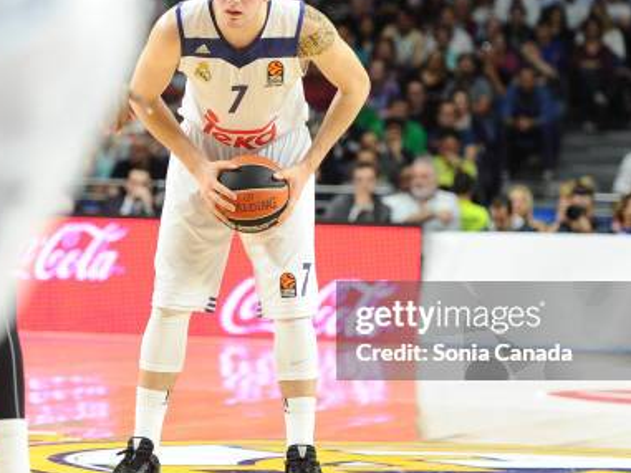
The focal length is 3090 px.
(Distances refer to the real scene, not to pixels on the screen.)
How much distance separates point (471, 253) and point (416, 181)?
8.33 feet

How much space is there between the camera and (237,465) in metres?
12.7

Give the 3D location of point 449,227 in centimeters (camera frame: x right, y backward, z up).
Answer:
(109, -2519, 7)

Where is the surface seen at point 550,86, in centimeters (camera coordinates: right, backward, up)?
(252, -3324, 161)

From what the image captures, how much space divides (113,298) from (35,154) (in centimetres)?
2291

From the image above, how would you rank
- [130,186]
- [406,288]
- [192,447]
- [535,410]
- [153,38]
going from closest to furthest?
[153,38]
[192,447]
[535,410]
[406,288]
[130,186]

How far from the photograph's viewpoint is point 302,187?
11.5 metres

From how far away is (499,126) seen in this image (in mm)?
32837

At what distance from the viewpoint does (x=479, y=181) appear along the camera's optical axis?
1180 inches

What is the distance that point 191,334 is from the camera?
2480cm

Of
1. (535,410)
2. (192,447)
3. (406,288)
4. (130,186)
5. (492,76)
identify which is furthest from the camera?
(492,76)

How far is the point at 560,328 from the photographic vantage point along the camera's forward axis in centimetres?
2193

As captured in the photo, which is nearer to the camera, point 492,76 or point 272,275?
point 272,275

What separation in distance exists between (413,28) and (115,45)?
33.7 metres

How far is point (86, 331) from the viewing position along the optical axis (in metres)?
25.1

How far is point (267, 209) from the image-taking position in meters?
11.3

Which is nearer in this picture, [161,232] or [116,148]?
[161,232]

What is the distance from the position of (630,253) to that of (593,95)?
11502mm

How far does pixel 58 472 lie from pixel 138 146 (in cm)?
1790

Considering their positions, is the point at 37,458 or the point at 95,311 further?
the point at 95,311

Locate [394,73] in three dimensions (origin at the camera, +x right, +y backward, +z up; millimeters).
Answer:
(889, -34614, 1825)

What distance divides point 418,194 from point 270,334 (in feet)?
7.19

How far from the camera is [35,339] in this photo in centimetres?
2428
